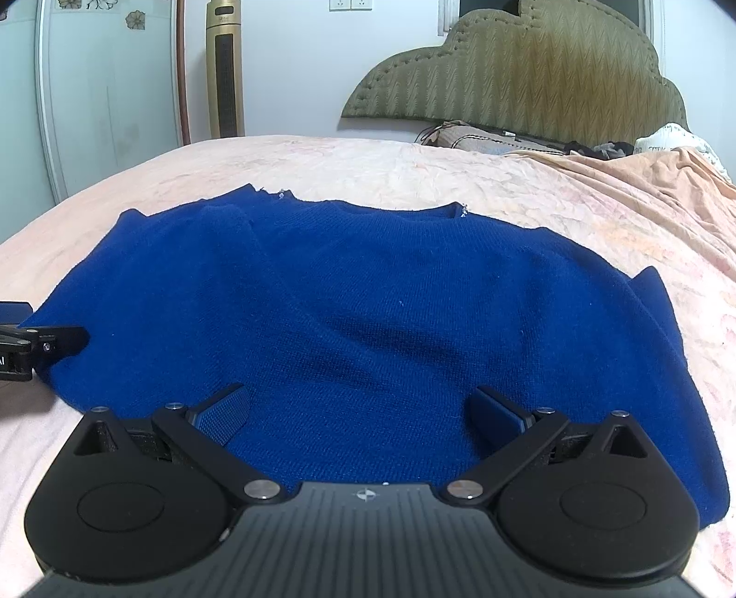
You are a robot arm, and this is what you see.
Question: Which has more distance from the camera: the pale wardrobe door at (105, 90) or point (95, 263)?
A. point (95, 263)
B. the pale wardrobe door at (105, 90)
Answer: B.

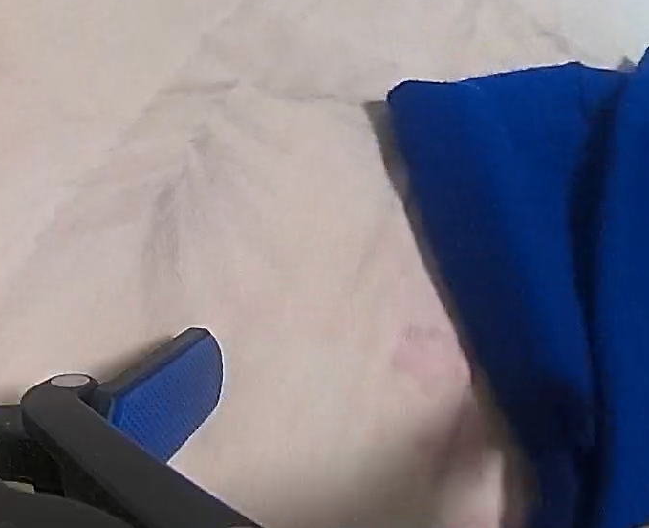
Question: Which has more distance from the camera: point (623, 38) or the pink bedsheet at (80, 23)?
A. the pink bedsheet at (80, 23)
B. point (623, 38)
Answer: B.

